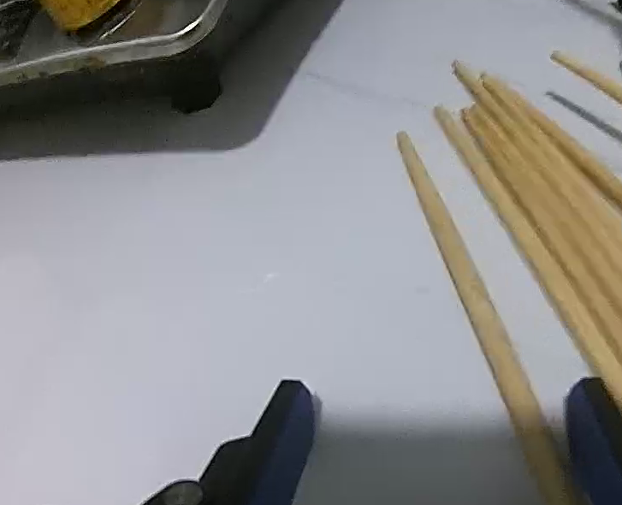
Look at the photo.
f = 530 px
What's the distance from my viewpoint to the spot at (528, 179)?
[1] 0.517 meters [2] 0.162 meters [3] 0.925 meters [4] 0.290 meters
[2]
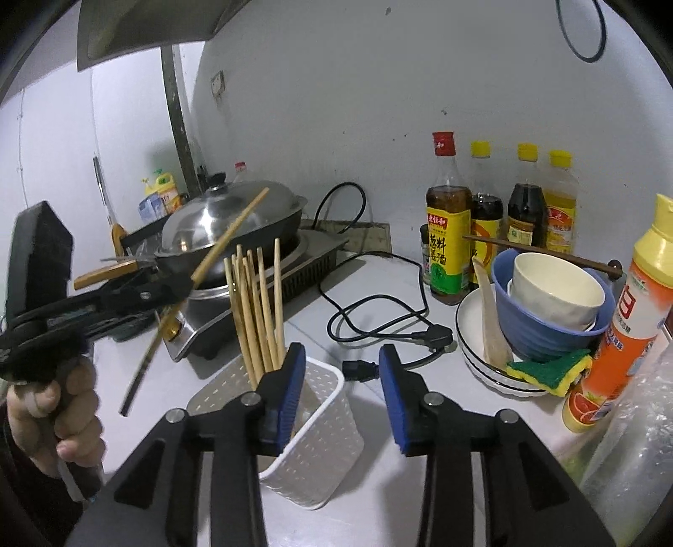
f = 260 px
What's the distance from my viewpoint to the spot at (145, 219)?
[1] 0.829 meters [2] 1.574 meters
[1]
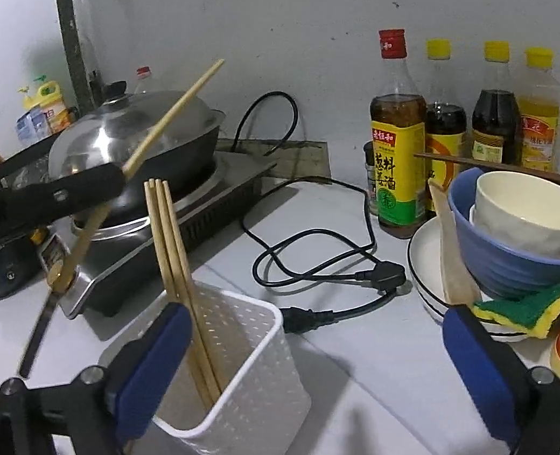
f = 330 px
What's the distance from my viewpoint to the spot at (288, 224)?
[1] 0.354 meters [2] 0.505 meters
[2]
